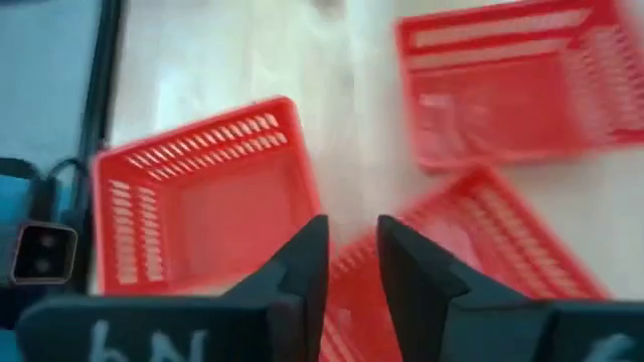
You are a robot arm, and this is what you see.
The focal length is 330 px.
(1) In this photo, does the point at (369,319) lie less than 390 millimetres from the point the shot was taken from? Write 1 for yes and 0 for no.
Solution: 1
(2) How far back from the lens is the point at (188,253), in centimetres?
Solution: 26.1
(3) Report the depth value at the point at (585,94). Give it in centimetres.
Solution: 25.8
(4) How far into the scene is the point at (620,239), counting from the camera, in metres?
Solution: 0.227
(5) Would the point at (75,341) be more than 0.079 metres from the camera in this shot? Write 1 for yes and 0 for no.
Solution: 0
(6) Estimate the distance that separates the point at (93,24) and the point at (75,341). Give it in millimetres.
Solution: 425
